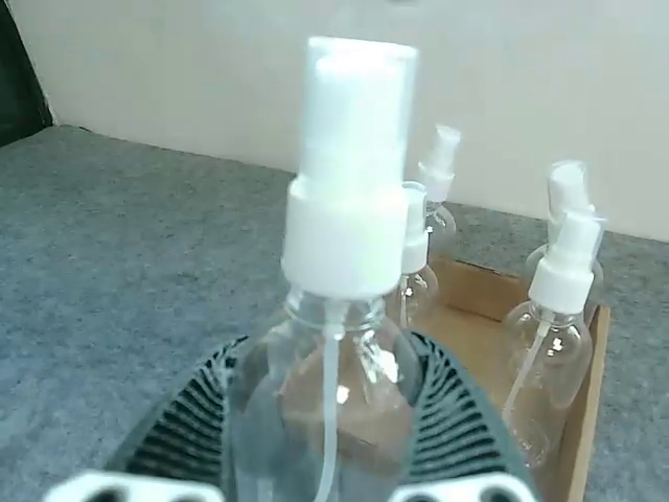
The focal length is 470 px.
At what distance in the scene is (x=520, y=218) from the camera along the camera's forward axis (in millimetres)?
450

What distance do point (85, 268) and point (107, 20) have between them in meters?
0.310

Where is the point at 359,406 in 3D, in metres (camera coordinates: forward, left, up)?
(0.086, -0.002, -0.028)

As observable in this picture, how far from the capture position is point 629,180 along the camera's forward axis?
0.403 m

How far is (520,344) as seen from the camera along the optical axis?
0.717 feet

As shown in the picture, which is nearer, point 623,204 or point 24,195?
point 623,204

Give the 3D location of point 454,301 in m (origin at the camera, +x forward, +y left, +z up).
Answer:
(0.350, -0.080, -0.037)

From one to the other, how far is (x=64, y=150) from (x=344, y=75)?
663 mm

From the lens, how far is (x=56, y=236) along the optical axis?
45.1cm

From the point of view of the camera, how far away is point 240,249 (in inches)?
16.72

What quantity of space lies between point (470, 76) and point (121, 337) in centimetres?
35.2

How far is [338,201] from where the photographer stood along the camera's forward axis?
2.94 inches

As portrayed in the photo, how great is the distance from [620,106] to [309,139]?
38.9 centimetres

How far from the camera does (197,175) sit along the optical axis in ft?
1.776

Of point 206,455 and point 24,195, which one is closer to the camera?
point 206,455

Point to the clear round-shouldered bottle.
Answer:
[325, 417]

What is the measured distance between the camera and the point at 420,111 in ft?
1.463

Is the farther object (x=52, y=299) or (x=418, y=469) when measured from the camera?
(x=52, y=299)

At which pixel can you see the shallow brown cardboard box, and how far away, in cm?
[585,417], 23.3 cm
